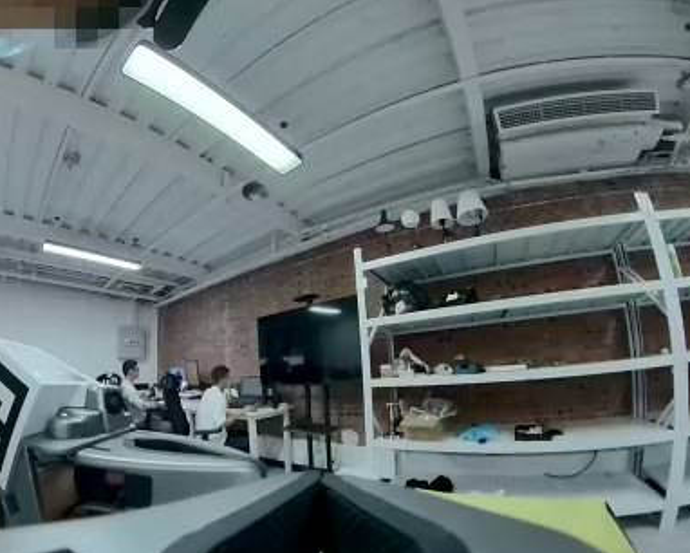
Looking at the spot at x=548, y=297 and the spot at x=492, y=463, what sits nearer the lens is the spot at x=548, y=297.
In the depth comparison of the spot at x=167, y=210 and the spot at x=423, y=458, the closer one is the spot at x=423, y=458.
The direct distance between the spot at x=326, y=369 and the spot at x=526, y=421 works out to 1.69 m.
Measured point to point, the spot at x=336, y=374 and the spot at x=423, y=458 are 1.05 m apart.
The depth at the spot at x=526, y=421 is 1.71 m.
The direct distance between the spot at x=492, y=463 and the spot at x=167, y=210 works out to 3.88 m.
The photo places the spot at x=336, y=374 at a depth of 2.10 m.
